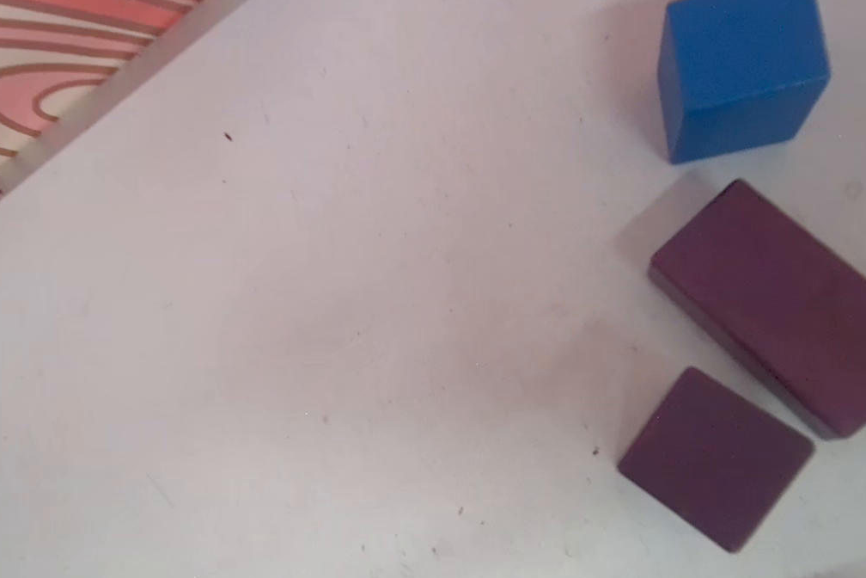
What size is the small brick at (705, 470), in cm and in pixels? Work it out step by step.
True span ≈ 2.9 cm
Edge pixels: (675, 512), (753, 405)
Span in the image = √((753 - 675)² + (512 - 405)²) = 132 px
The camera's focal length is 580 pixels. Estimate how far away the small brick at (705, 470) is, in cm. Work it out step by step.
Distance from the camera = focal length × true span / span in the image = 580 × 2.9 / 132 = 12.7 cm
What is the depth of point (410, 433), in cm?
19.4
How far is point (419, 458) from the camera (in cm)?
19.2
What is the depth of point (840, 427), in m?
0.136
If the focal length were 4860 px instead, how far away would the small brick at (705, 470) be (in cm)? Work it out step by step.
Distance from the camera = focal length × true span / span in the image = 4860 × 2.9 / 132 = 106.8 cm
